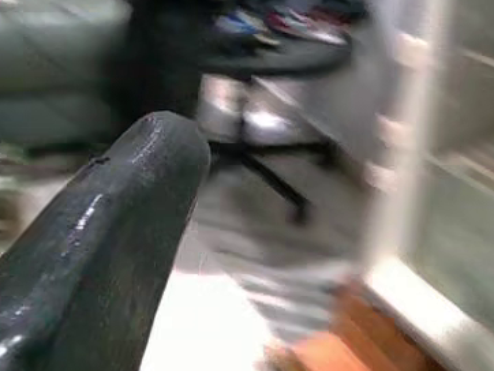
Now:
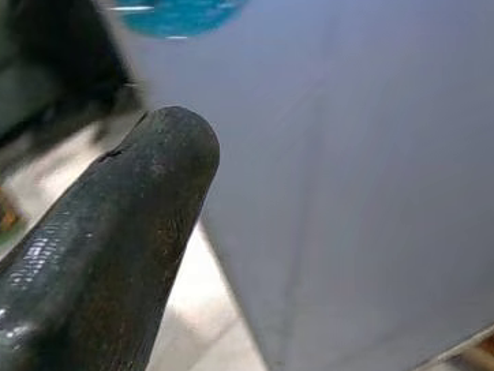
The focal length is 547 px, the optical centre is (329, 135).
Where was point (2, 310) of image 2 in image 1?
on the gripper
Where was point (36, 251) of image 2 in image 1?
on the gripper
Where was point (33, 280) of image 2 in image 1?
on the gripper
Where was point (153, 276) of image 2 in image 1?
on the gripper
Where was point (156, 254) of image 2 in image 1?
on the gripper
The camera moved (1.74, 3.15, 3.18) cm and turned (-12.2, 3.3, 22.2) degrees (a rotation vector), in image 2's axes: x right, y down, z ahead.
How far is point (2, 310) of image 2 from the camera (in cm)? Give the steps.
Match in image 1: it moves with the camera, so can't triangulate
Depth by eye ~ 5.5 cm
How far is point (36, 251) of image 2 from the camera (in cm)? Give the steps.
Match in image 1: it moves with the camera, so can't triangulate
Depth by eye ~ 6.0 cm
